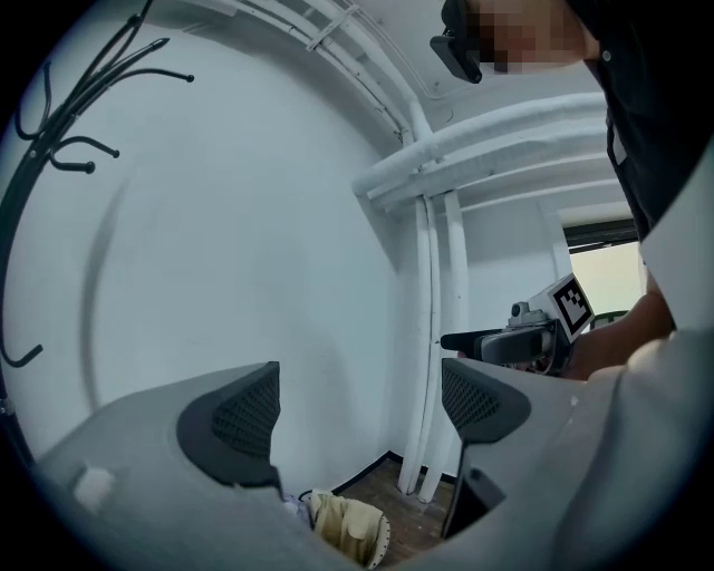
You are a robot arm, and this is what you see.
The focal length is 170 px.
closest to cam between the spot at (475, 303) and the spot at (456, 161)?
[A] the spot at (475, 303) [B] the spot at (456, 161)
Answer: [B] the spot at (456, 161)
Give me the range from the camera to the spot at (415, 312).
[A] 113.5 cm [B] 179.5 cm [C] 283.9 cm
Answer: [A] 113.5 cm
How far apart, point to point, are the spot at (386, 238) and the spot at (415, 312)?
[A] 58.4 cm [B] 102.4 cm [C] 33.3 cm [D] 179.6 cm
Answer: [A] 58.4 cm
